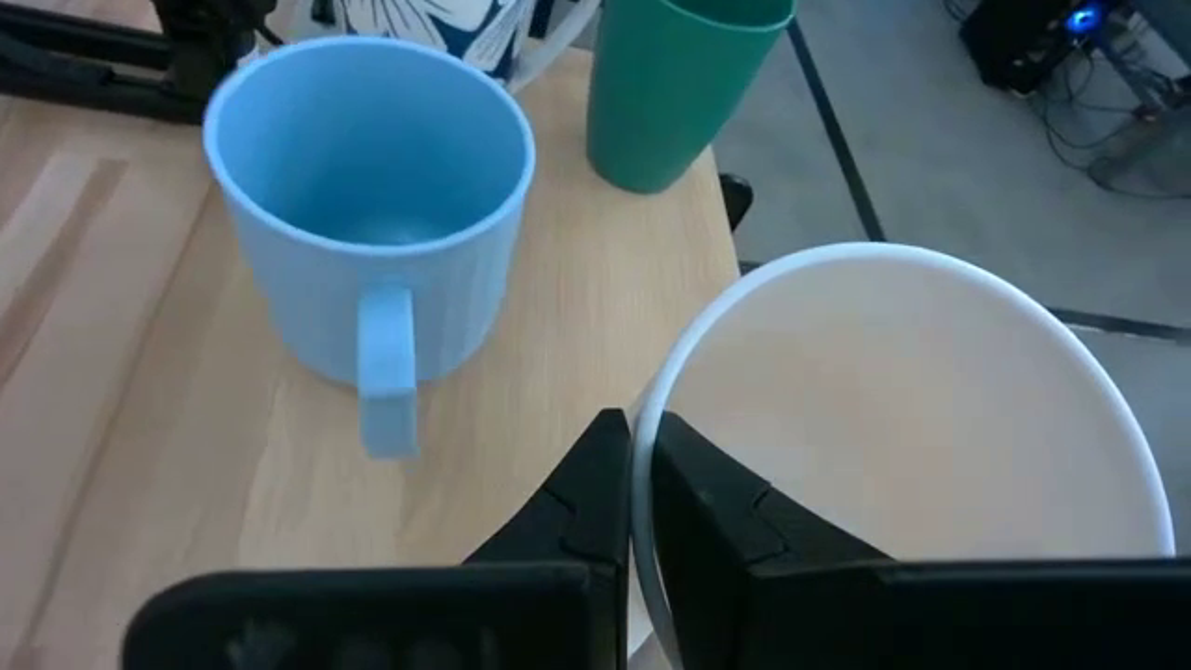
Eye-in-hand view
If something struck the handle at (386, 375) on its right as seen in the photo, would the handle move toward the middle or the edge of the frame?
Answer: the edge
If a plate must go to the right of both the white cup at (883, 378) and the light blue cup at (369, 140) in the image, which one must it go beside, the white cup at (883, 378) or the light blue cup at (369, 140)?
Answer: the white cup
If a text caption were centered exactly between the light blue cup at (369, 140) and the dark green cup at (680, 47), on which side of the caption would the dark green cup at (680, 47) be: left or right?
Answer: right
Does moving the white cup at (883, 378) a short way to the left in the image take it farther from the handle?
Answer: no
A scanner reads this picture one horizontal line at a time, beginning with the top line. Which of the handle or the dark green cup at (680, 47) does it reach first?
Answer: the dark green cup
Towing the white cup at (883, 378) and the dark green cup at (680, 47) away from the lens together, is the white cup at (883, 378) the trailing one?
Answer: yes
